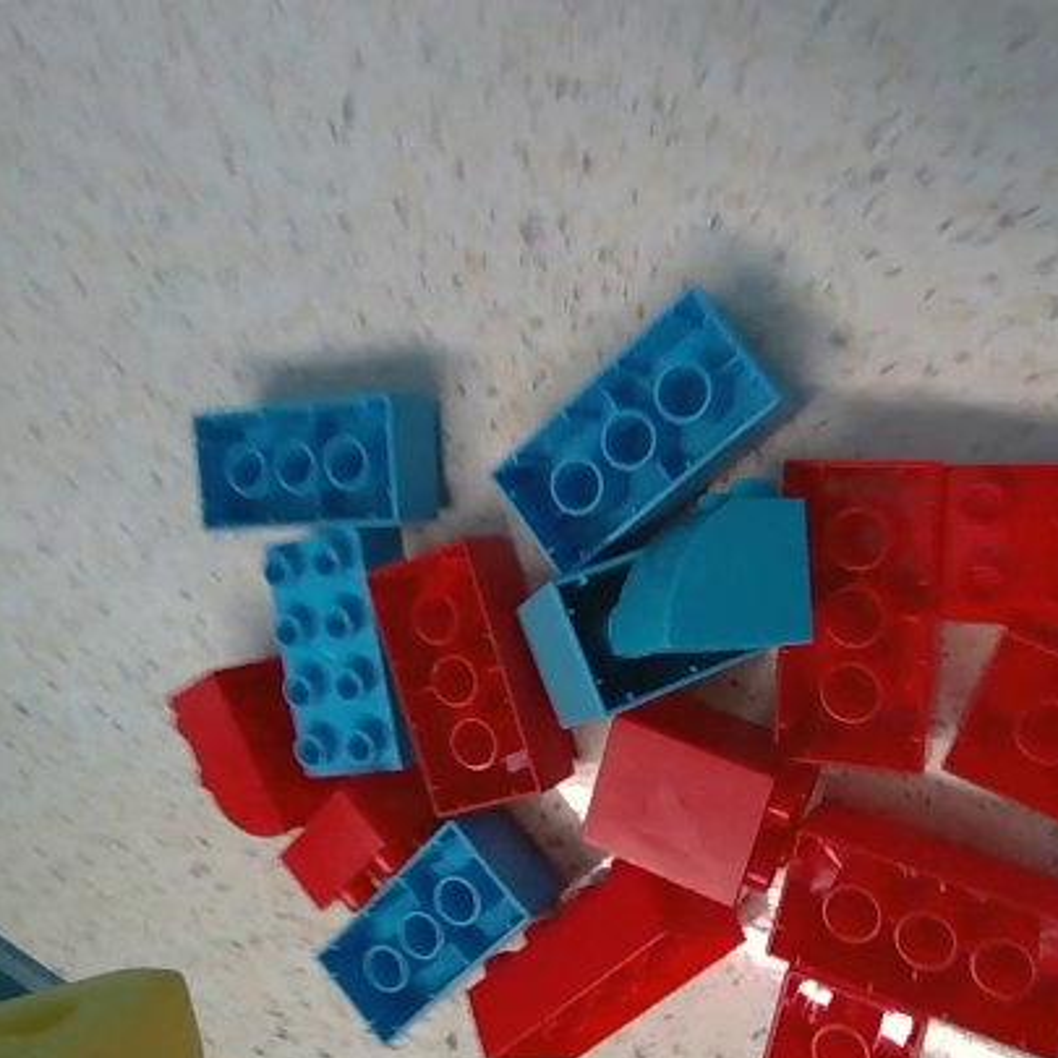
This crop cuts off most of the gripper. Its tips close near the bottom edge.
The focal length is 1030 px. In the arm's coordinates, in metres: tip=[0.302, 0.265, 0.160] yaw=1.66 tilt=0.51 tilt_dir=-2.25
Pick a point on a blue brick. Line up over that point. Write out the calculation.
Blue brick: at (688, 398)
Going straight down, the gripper lands at: (871, 734)
Offset right in the picture ≈ -0.042 m
Offset up in the picture ≈ 0.071 m
Picture right, in the arm's axes = (cos(yaw), sin(yaw)) = (cos(1.66), sin(1.66)) = (-0.089, 0.996)
Picture up, in the arm's axes = (-sin(yaw), cos(yaw)) = (-0.996, -0.089)
Move = offset right × picture right + offset up × picture up = -0.042 × (-0.089, 0.996) + 0.071 × (-0.996, -0.089) = (-0.067, -0.048) m
New position = tip + move = (0.302, 0.265) + (-0.067, -0.048) = (0.235, 0.217) m
Distance to move = √((-0.067)² + (-0.048)²) = 0.082 m
Already lined up (within 0.02 m)? 0.082 ≥ 0.02, so no
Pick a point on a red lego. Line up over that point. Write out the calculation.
Red lego: at (492, 743)
Going straight down, the gripper lands at: (871, 734)
Offset right in the picture ≈ -0.092 m
Offset up in the picture ≈ -0.010 m
Picture right, in the arm's axes = (cos(yaw), sin(yaw)) = (cos(1.66), sin(1.66)) = (-0.089, 0.996)
Picture up, in the arm's axes = (-sin(yaw), cos(yaw)) = (-0.996, -0.089)
Move = offset right × picture right + offset up × picture up = -0.092 × (-0.089, 0.996) + (-0.010) × (-0.996, -0.089) = (0.018, -0.091) m
New position = tip + move = (0.302, 0.265) + (0.018, -0.091) = (0.320, 0.174) m
Distance to move = √(0.018² + (-0.091)²) = 0.093 m
Already lined up (within 0.02 m)? 0.093 ≥ 0.02, so no
